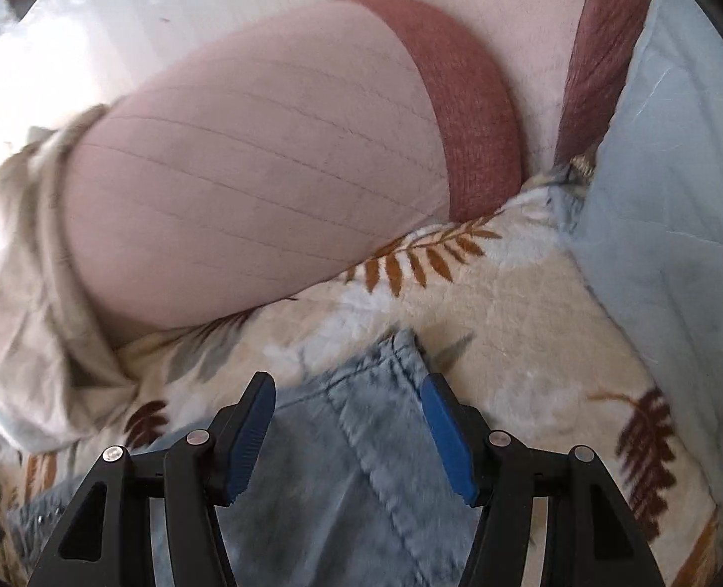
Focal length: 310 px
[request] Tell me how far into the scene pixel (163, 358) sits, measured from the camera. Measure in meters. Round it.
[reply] 0.24 m, roughly.
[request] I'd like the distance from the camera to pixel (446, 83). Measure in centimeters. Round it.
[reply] Estimated at 19 cm.
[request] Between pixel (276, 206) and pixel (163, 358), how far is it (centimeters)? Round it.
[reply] Just about 18 cm.
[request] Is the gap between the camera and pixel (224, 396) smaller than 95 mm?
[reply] no
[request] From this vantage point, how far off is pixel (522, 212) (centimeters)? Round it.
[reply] Its depth is about 24 cm.
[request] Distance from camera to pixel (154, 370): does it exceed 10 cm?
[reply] yes
